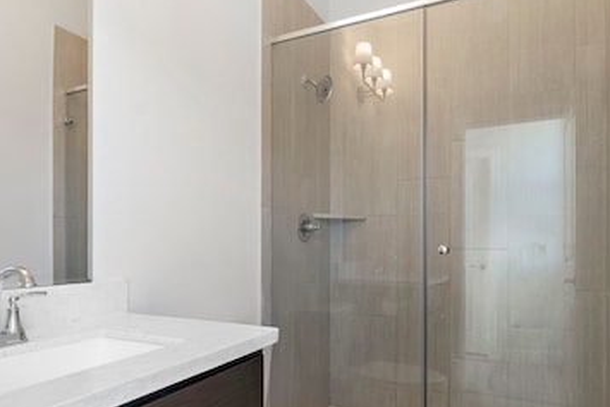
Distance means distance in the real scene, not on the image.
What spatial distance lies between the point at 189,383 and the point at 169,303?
70 centimetres

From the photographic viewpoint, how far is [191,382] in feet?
2.50

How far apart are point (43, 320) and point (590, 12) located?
2.08 m

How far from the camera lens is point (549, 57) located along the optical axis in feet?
6.04

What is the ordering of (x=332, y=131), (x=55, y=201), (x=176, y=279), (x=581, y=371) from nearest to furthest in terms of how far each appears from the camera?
(x=55, y=201)
(x=176, y=279)
(x=581, y=371)
(x=332, y=131)

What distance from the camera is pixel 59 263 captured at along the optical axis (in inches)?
45.0

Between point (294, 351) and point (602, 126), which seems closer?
point (602, 126)

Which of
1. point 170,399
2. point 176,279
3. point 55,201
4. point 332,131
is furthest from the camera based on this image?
point 332,131

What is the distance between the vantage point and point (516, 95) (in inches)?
75.6

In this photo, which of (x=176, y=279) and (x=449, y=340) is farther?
(x=449, y=340)

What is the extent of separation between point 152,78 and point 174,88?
9 centimetres

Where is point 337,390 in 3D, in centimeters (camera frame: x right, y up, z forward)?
(18, -99, 221)

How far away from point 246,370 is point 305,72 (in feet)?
5.24

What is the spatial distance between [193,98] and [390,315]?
133cm

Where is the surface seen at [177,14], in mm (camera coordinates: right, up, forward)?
(-416, 620, 1546)

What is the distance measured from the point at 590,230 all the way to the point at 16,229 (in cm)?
196

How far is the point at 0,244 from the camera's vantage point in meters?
1.04

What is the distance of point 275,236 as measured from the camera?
2.03 meters

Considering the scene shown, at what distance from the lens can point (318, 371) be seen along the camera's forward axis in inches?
85.7

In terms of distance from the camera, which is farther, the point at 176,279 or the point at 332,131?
the point at 332,131

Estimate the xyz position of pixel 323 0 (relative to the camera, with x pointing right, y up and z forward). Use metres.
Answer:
(0.12, 1.17, 2.66)

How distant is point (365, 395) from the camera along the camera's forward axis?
2.15 meters

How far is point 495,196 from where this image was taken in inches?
76.4
